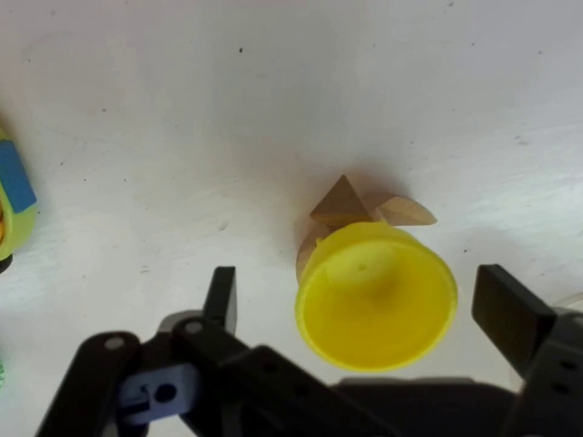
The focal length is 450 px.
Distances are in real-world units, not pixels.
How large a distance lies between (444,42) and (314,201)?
0.095m

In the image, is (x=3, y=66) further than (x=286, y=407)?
Yes

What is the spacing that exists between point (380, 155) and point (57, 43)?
160 millimetres

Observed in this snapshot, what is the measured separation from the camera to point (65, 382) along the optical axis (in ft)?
0.299

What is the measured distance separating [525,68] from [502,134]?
0.031 metres

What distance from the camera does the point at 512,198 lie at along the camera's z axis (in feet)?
0.771

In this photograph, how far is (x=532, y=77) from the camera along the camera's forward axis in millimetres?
213

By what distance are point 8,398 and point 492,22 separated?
1.126 feet

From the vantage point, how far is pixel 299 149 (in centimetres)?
22.2

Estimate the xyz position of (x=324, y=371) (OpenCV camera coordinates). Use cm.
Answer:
(2.0, 9.4, 27.4)

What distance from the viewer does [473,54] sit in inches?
8.21

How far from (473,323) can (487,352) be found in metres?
0.024

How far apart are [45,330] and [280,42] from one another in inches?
8.25

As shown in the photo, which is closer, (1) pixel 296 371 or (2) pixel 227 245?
(1) pixel 296 371

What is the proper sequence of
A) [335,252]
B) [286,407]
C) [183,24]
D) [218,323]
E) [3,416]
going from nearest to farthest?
[286,407], [218,323], [335,252], [183,24], [3,416]

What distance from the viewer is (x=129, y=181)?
0.225m

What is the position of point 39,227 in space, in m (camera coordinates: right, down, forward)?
(-0.135, 0.005, 0.233)

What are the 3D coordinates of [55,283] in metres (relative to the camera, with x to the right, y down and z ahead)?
(-0.133, 0.037, 0.245)

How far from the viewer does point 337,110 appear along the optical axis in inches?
8.50

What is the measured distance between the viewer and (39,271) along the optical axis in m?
0.242

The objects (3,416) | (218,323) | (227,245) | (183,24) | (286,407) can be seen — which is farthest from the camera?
(3,416)

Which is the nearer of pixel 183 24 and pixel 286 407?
pixel 286 407

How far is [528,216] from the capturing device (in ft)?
0.784
